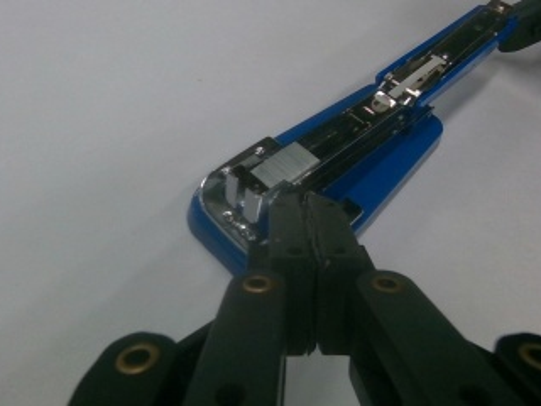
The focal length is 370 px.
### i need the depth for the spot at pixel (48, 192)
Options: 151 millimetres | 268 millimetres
151 millimetres

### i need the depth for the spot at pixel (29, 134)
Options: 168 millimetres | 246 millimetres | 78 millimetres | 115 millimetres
168 millimetres

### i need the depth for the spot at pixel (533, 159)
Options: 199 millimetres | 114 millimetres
199 millimetres

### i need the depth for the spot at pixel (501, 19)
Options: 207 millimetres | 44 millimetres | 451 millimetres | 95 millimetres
207 millimetres

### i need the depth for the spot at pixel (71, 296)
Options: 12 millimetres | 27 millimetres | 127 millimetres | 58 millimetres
127 millimetres

